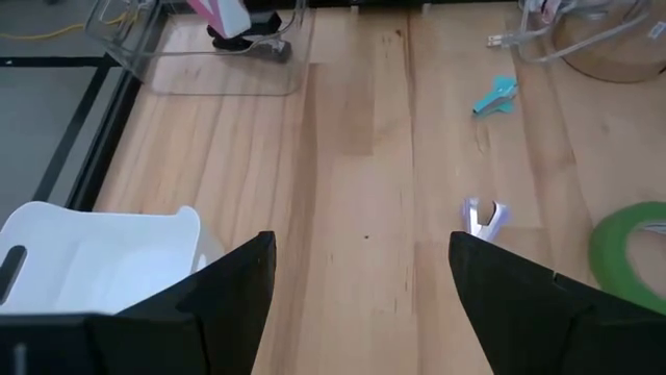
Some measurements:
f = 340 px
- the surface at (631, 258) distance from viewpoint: 332mm.
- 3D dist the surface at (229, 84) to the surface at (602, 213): 478mm.
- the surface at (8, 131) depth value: 1630mm.
